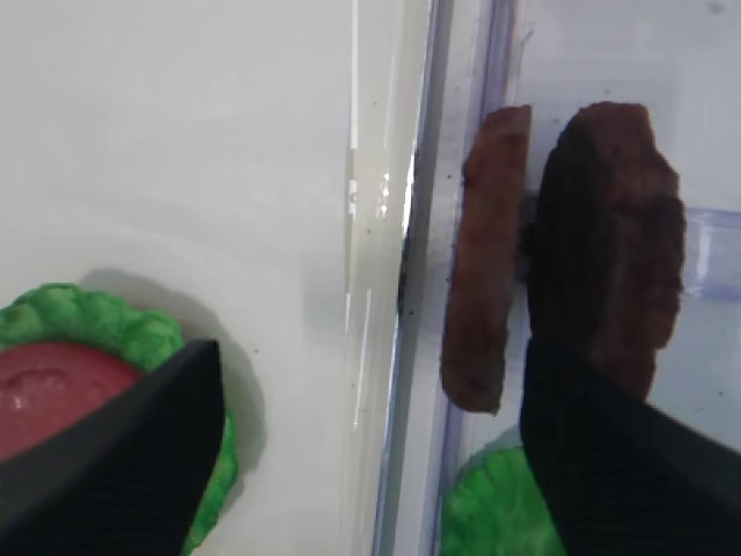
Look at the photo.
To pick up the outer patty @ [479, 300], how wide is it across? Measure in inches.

0.5 inches.

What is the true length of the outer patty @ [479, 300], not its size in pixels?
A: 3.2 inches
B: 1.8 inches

A

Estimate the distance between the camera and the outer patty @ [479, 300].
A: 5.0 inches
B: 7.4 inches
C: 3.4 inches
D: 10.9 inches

A

